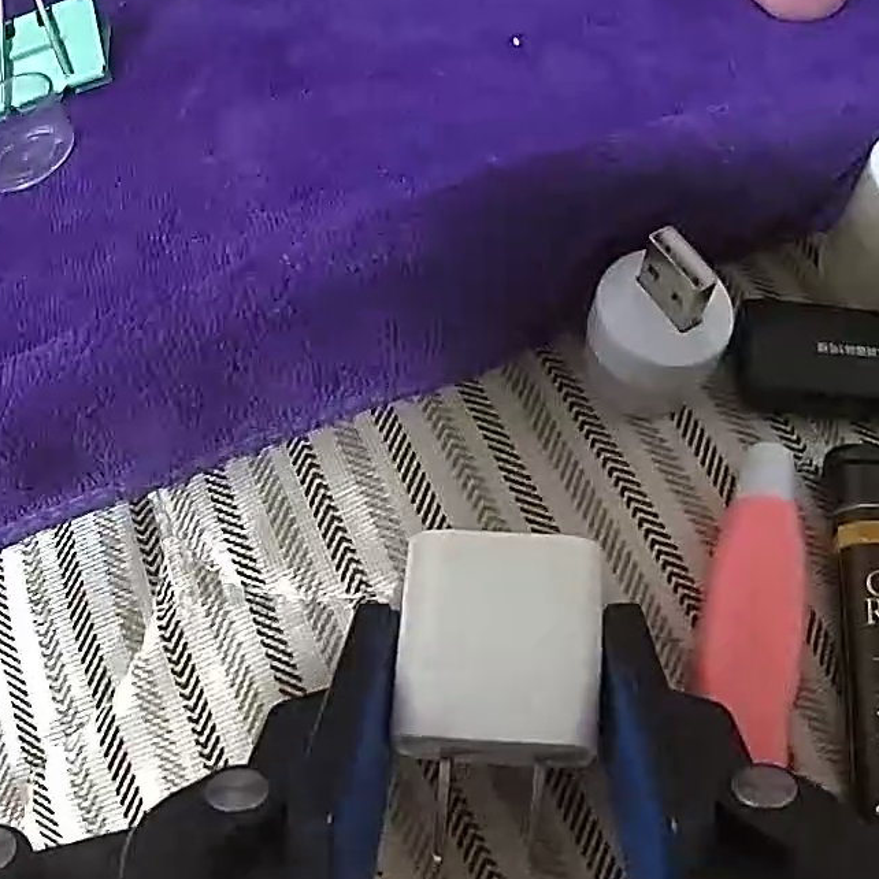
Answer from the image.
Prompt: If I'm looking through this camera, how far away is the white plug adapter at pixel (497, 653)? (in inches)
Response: 4.0 in.

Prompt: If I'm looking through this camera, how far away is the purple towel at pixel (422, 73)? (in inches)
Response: 7.6 in.

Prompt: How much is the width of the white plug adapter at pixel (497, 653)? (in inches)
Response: 1.0 in.

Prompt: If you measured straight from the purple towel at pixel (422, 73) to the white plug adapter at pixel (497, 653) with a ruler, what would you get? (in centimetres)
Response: 14.7 cm.

